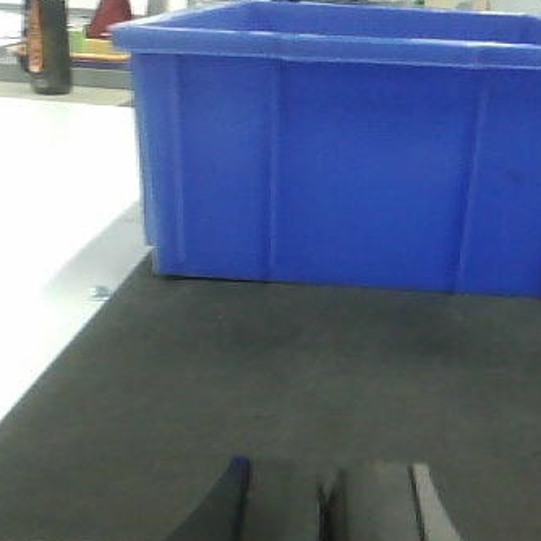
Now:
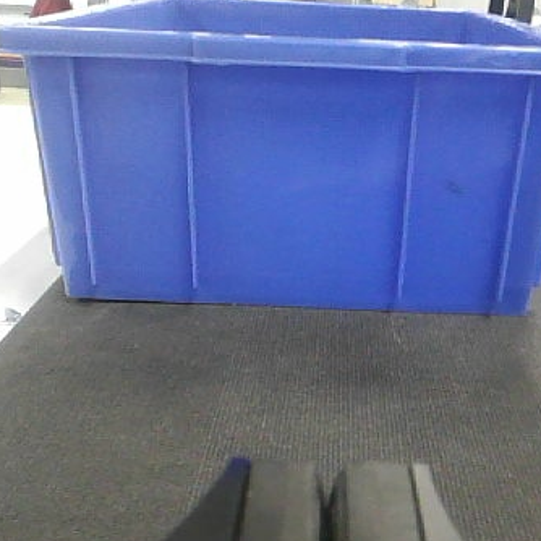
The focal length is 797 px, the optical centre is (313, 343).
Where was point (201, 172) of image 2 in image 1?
[281, 161]
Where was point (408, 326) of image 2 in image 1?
[468, 306]
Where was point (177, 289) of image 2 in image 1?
[255, 268]
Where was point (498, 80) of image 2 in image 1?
out of view
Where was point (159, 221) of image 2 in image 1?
[241, 205]
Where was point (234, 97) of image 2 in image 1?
[314, 92]
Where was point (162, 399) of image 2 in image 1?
[247, 362]
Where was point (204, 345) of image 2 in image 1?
[281, 318]
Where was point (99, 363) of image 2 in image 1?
[188, 331]
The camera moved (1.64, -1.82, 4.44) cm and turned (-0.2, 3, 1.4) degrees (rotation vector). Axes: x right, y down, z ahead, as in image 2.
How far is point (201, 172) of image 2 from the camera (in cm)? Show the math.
In image 1: (281, 161)
Lens distortion: small
Corrected for the turn = (281, 161) rotated by (0.2, -3, -1.4) degrees = (235, 159)
Shift in x = 235 - 201 = 34 px
Pixels from centre = 235 - 313 = -78 px
Depth = (focal length · move right - pixels from centre · move ahead) / shift = (797 · 1.64 - (-78) · 4.44) / 34 = (1307.08 - (-346.32)) / 34 = 1653.4 / 34 = 48.6 cm
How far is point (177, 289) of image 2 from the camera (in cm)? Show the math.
In image 1: (255, 268)
Lens distortion: small
Corrected for the turn = (255, 268) rotated by (0.2, -3, -1.4) degrees = (211, 267)
Shift in x = 211 - 177 = 34 px
Pixels from centre = 211 - 313 = -102 px
Depth = (focal length · move right - pixels from centre · move ahead) / shift = (797 · 1.64 - (-102) · 4.44) / 34 = (1307.08 - (-452.88)) / 34 = 1759.96 / 34 = 51.8 cm
